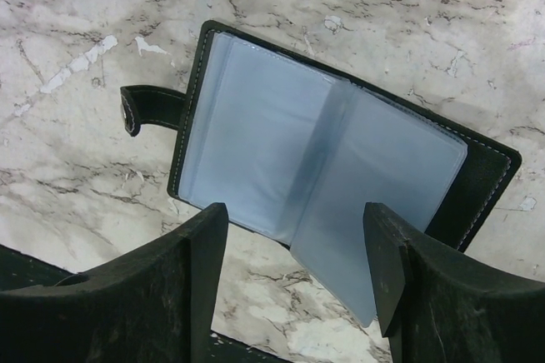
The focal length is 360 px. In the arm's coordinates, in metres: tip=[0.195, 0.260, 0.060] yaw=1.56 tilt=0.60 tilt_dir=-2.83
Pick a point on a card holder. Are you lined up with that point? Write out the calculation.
Card holder: pixel (303, 146)
Where the gripper would land, going straight down: (313, 180)
Gap right in the image: about -0.005 m
Gap up in the image: about 0.018 m
Image right, in the arm's axes = (cos(yaw), sin(yaw)) = (cos(1.56), sin(1.56)) = (0.011, 1.000)
Image up, in the arm's axes = (-sin(yaw), cos(yaw)) = (-1.000, 0.011)
Move = gap right * image right + gap up * image up = -0.005 * (0.011, 1.000) + 0.018 * (-1.000, 0.011) = (-0.018, -0.005) m
New position = tip + move = (0.195, 0.260) + (-0.018, -0.005) = (0.177, 0.255) m
Distance to move = sqrt((-0.018)^2 + (-0.005)^2) = 0.019 m
Lined up (within 0.02 m)? 0.019 < 0.02, so yes
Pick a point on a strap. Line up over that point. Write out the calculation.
Strap: pixel (152, 104)
Where the gripper would land, going straight down: (313, 180)
Gap right in the image: about -0.086 m
Gap up in the image: about 0.036 m
Image right, in the arm's axes = (cos(yaw), sin(yaw)) = (cos(1.56), sin(1.56)) = (0.011, 1.000)
Image up, in the arm's axes = (-sin(yaw), cos(yaw)) = (-1.000, 0.011)
Move = gap right * image right + gap up * image up = -0.086 * (0.011, 1.000) + 0.036 * (-1.000, 0.011) = (-0.037, -0.086) m
New position = tip + move = (0.195, 0.260) + (-0.037, -0.086) = (0.158, 0.174) m
Distance to move = sqrt((-0.037)^2 + (-0.086)^2) = 0.094 m
Lined up before the move (within 0.02 m)? 0.094 >= 0.02, so no
